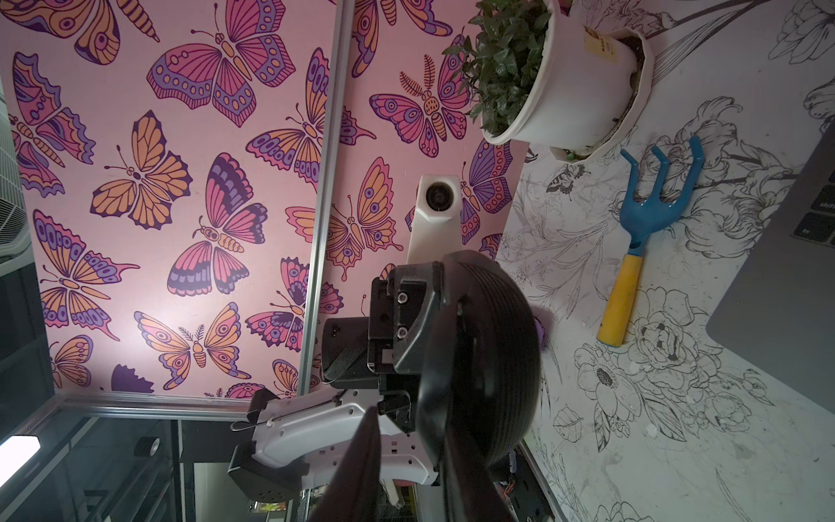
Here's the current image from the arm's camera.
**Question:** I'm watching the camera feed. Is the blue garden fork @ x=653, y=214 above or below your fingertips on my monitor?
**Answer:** above

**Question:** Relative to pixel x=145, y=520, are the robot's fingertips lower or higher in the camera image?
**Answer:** higher

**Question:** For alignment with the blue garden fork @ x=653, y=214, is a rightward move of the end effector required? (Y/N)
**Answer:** Y

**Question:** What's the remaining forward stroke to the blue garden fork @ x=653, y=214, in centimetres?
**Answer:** about 24.6 centimetres

